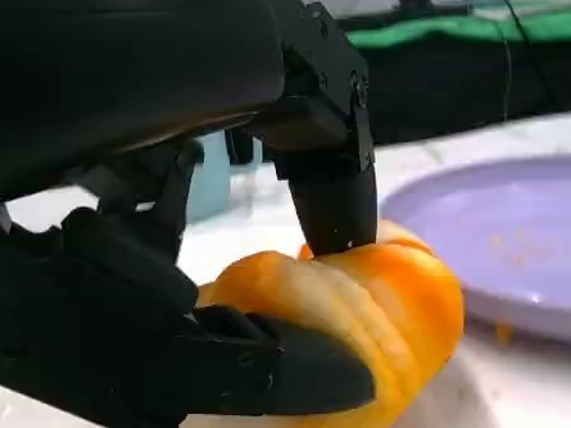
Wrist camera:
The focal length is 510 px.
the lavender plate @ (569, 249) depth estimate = 251 mm
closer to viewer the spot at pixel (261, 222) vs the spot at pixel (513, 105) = the spot at pixel (261, 222)
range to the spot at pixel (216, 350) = 95 mm
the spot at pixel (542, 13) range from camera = 850 mm
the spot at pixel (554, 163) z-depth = 323 mm
